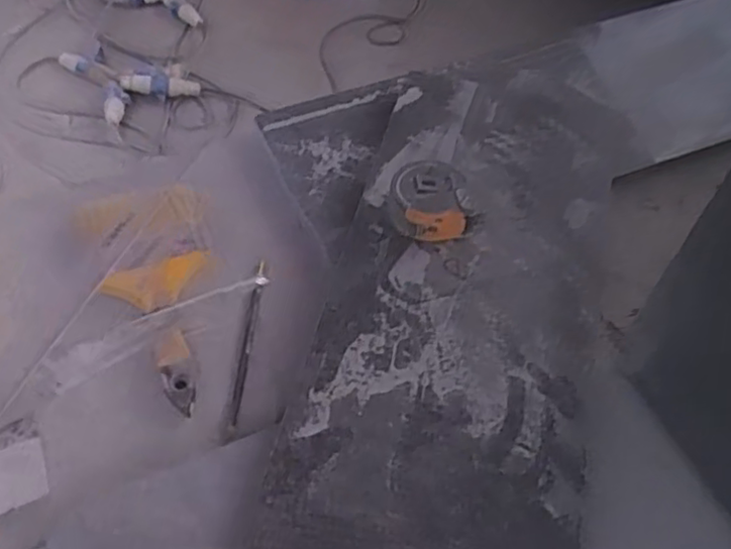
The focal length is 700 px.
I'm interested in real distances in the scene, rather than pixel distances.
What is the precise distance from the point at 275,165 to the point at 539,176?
259 mm

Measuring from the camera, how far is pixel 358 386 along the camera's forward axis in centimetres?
53.2

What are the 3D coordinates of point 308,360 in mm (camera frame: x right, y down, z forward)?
(-44, 67, 542)

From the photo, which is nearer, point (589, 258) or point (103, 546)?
point (103, 546)

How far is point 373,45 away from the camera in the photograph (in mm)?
2219

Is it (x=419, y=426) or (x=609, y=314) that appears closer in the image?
(x=419, y=426)

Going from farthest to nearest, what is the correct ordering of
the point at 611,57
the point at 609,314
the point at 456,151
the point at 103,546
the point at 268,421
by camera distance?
the point at 611,57 → the point at 456,151 → the point at 609,314 → the point at 268,421 → the point at 103,546

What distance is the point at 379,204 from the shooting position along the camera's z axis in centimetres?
64.5

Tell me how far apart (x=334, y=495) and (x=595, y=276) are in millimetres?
298

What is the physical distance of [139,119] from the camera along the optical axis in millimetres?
1852

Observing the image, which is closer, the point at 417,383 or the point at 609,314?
the point at 417,383

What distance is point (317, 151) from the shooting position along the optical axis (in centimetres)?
70.8

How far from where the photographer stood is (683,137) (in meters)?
0.716

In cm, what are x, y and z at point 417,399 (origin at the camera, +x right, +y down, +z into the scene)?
(3.9, 9.4, 52.7)

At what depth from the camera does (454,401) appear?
0.526 meters

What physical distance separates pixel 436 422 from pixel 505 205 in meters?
0.226

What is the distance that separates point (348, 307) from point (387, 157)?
181 millimetres

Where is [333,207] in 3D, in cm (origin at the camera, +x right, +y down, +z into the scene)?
(-3.1, -6.5, 67.0)

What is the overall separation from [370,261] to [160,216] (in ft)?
0.681

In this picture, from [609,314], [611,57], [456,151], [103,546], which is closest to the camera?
[103,546]

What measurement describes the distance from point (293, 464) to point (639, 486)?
26.5 centimetres

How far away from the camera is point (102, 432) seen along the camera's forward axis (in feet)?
1.804

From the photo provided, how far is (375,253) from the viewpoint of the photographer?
0.608 metres
